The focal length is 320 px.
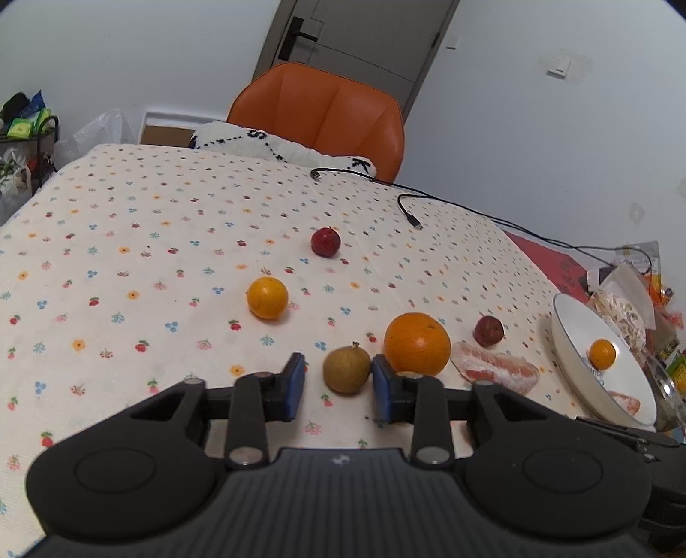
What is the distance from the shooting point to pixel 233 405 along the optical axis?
0.267ft

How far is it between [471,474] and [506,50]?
1602 mm

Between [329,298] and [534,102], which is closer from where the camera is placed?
[329,298]

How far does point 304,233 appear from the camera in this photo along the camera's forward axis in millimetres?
291

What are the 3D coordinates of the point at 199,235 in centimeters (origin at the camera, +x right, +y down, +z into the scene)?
(-11.1, -4.0, 23.2)

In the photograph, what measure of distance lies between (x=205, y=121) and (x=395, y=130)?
105.8 cm

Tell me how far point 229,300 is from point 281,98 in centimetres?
76.7

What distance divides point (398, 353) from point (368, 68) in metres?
1.701

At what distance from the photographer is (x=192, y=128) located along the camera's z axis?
1255 mm

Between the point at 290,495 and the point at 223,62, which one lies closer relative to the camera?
the point at 290,495

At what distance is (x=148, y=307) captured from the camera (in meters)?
0.162

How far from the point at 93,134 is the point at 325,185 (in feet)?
4.144

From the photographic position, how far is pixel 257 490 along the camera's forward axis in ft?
0.159

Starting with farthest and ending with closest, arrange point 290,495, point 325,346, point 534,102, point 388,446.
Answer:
point 534,102, point 325,346, point 388,446, point 290,495

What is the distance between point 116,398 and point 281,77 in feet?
2.888

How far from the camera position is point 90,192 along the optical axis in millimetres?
220

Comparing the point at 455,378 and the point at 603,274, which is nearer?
the point at 455,378

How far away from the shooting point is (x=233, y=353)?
0.537 ft

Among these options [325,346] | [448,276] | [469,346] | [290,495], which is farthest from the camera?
[448,276]

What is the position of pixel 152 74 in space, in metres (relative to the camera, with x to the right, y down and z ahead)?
(-0.890, -1.005, 1.060)

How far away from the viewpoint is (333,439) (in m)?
0.144

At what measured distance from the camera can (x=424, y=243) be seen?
1.240ft

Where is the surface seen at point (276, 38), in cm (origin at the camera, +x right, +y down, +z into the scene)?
(-30.5, -117.8, 115.4)
